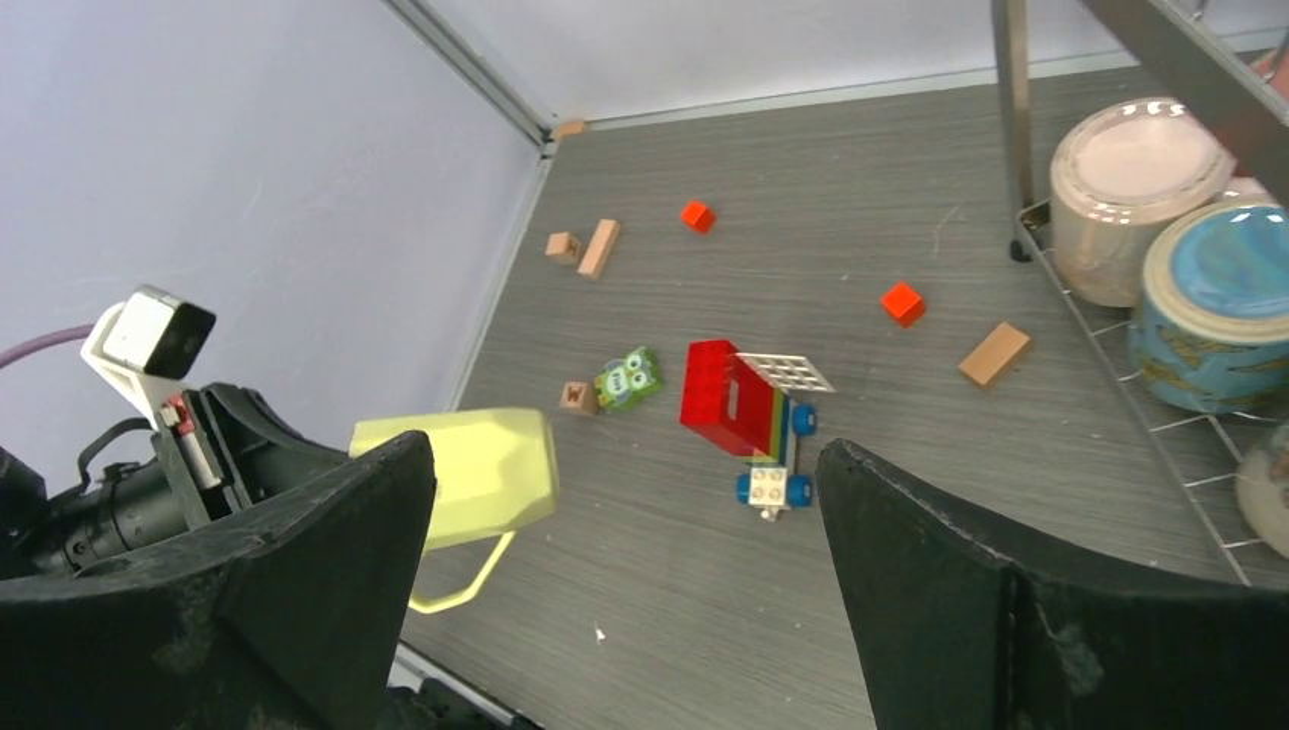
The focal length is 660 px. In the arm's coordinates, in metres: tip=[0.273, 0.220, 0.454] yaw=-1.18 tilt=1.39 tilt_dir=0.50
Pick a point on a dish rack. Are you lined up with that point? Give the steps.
Dish rack: at (1233, 99)
Spot straight below the gripper: (945, 635)
Error right in the image ~ 0.153 m
Error up in the image ~ 0.098 m
Image right, in the arm's axes = (cos(yaw), sin(yaw)) = (cos(-1.18), sin(-1.18)) = (0.381, -0.925)
Image up, in the arm's axes = (-sin(yaw), cos(yaw)) = (0.925, 0.381)
Move = error right * image right + error up * image up = 0.153 * (0.381, -0.925) + 0.098 * (0.925, 0.381) = (0.149, -0.104) m
Goal = tip + move = (0.273, 0.220) + (0.149, -0.104) = (0.422, 0.116) m
Distance to move = sqrt(0.149**2 + (-0.104)**2) = 0.182 m
Lined up (within 0.02 m)? 0.182 >= 0.02, so no
